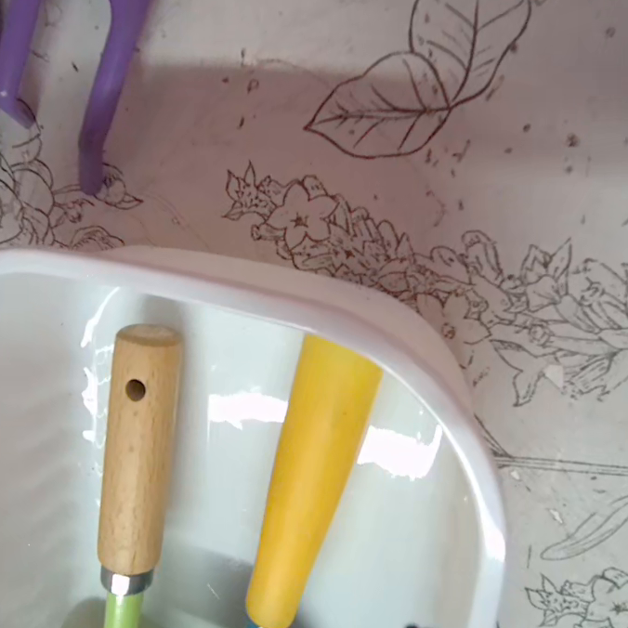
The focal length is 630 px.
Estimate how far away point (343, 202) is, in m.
0.19
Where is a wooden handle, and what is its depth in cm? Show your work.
Position in the image: (150, 346)
Edges: (126, 575), (150, 325)
Size in pixels = √((150 - 126)² + (575 - 325)²) = 251 px
Physical size ≈ 8.2 cm
Depth = focal length · physical size / size in pixels = 630 · 8.2 / 251 = 20.6 cm
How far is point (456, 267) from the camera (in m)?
0.18
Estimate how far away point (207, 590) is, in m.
0.25
